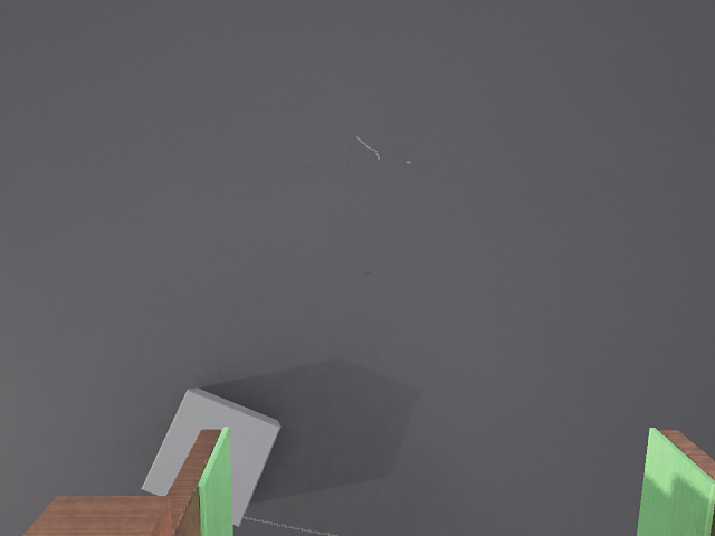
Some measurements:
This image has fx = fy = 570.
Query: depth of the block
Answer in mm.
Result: approx. 166 mm
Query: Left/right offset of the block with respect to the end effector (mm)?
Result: left 46 mm
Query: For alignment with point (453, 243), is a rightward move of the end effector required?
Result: yes
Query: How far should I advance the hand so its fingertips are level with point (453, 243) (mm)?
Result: approx. 131 mm
